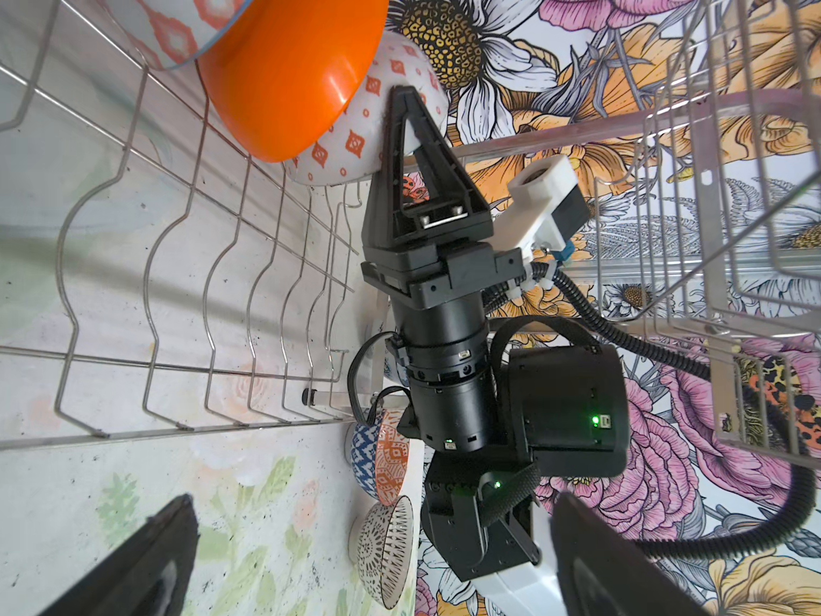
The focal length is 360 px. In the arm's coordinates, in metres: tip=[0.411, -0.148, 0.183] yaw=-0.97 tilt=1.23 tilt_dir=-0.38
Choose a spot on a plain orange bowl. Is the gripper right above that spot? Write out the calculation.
Plain orange bowl: at (287, 79)
Where the gripper would land: (19, 450)
Gap right in the image ≈ 0.034 m
Gap up in the image ≈ 0.152 m
Image right, in the arm's axes = (cos(yaw), sin(yaw)) = (cos(-0.97), sin(-0.97)) = (0.565, -0.825)
Image up, in the arm's axes = (-sin(yaw), cos(yaw)) = (0.825, 0.565)
Move = gap right × image right + gap up × image up = 0.034 × (0.565, -0.825) + 0.152 × (0.825, 0.565) = (0.145, 0.058) m
New position = tip + move = (0.411, -0.148) + (0.145, 0.058) = (0.556, -0.090) m
Distance to move = √(0.145² + 0.058²) = 0.156 m
Lined up (within 0.02 m)? 0.156 ≥ 0.02, so no
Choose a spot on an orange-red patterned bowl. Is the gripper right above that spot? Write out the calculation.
Orange-red patterned bowl: at (390, 458)
Where the gripper would land: (19, 450)
Gap right in the image ≈ 0.374 m
Gap up in the image ≈ -0.098 m
Image right, in the arm's axes = (cos(yaw), sin(yaw)) = (cos(-0.97), sin(-0.97)) = (0.565, -0.825)
Image up, in the arm's axes = (-sin(yaw), cos(yaw)) = (0.825, 0.565)
Move = gap right × image right + gap up × image up = 0.374 × (0.565, -0.825) + (-0.098) × (0.825, 0.565) = (0.130, -0.364) m
New position = tip + move = (0.411, -0.148) + (0.130, -0.364) = (0.541, -0.512) m
Distance to move = √(0.130² + (-0.364)²) = 0.387 m
Lined up (within 0.02 m)? 0.387 ≥ 0.02, so no
